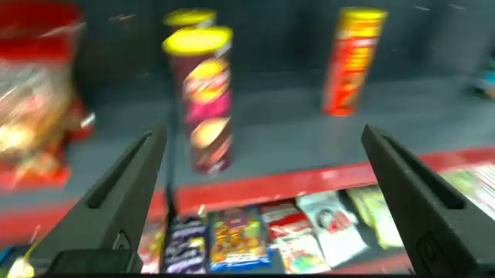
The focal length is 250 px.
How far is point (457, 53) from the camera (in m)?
0.72
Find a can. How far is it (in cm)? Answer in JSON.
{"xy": [361, 19], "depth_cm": 45.0}
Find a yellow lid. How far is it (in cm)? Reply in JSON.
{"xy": [193, 41], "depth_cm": 28.8}
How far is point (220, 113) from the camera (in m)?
0.34
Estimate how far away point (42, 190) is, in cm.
37.8
